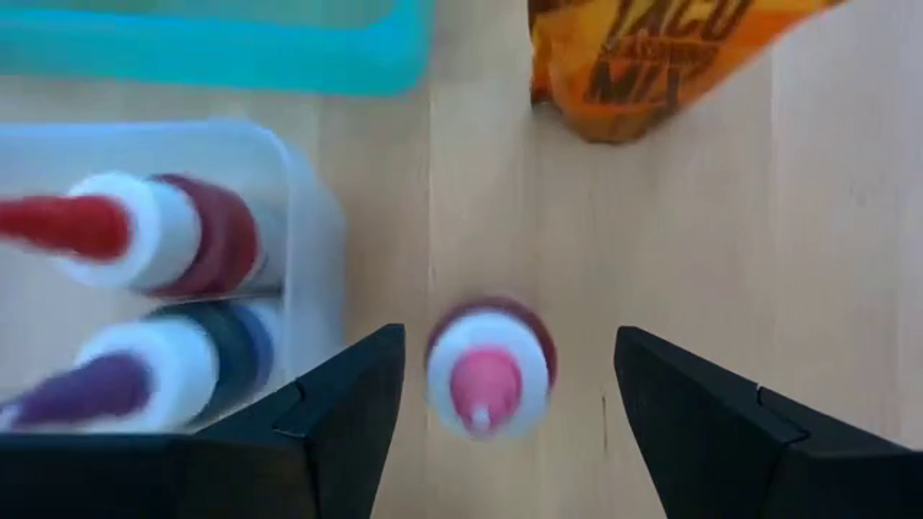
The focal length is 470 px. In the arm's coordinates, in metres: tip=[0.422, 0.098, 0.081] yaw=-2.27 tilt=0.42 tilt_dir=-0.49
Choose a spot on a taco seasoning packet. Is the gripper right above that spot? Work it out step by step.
Taco seasoning packet: at (649, 58)
Where the gripper would land: (509, 345)
Offset right in the image ≈ 0.041 m
Offset up in the image ≈ 0.079 m
Image right, in the arm's axes = (cos(yaw), sin(yaw)) = (cos(-2.27), sin(-2.27)) = (-0.644, -0.765)
Image up, in the arm's axes = (-sin(yaw), cos(yaw)) = (0.765, -0.644)
Move = offset right × image right + offset up × image up = 0.041 × (-0.644, -0.765) + 0.079 × (0.765, -0.644) = (0.034, -0.082) m
New position = tip + move = (0.422, 0.098) + (0.034, -0.082) = (0.456, 0.016) m
Length of the move = √(0.034² + (-0.082)²) = 0.089 m
Lined up (within 0.02 m)? 0.089 ≥ 0.02, so no
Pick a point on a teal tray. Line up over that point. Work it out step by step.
Teal tray: at (217, 43)
Where the gripper would land: (509, 345)
Offset right in the image ≈ -0.099 m
Offset up in the image ≈ 0.098 m
Image right, in the arm's axes = (cos(yaw), sin(yaw)) = (cos(-2.27), sin(-2.27)) = (-0.644, -0.765)
Image up, in the arm's axes = (-sin(yaw), cos(yaw)) = (0.765, -0.644)
Move = offset right × image right + offset up × image up = -0.099 × (-0.644, -0.765) + 0.098 × (0.765, -0.644) = (0.139, 0.013) m
New position = tip + move = (0.422, 0.098) + (0.139, 0.013) = (0.561, 0.111) m
Length of the move = √(0.139² + 0.013²) = 0.140 m
Lined up already (within 0.02 m)? 0.140 ≥ 0.02, so no
